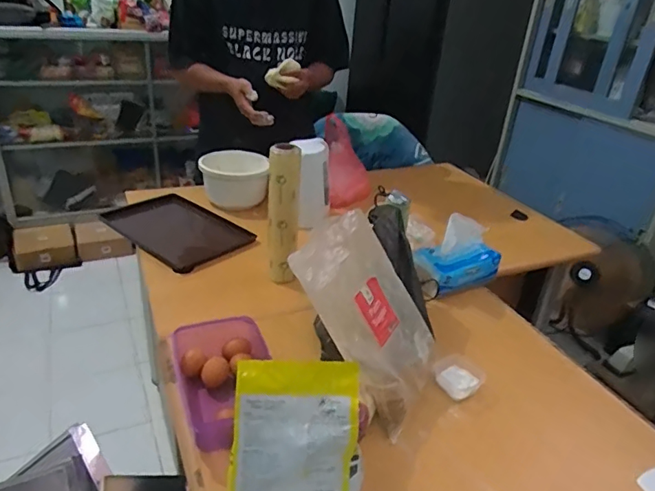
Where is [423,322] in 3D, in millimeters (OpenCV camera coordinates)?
(173, 138, 905)

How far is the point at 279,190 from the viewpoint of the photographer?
1052 mm

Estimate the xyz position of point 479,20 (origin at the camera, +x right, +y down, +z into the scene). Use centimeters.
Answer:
(72.0, -107.0, 238.8)

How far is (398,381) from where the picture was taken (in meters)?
0.832

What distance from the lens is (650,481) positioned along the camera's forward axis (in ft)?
2.429

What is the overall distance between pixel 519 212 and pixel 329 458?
119.6cm

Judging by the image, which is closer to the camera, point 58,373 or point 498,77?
point 58,373

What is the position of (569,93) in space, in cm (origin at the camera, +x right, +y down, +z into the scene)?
(111.2, -70.1, 231.3)

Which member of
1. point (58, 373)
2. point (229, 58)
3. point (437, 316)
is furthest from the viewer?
point (58, 373)

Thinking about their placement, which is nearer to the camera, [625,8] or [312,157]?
[312,157]

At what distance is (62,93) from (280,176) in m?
2.023

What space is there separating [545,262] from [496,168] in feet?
4.658

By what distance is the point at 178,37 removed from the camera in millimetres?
1516

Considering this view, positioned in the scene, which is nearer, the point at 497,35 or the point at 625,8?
the point at 625,8

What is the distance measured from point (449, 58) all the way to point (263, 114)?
1.412 metres

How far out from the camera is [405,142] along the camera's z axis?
2101mm

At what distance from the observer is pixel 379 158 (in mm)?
2093

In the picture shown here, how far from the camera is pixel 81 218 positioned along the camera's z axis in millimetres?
2675

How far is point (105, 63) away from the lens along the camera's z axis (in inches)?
101.80

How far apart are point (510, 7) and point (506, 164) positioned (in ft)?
2.542

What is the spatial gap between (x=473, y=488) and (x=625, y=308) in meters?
1.643

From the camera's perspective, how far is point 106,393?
1.757 m

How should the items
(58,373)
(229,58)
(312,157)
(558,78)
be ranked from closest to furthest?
(312,157), (229,58), (58,373), (558,78)
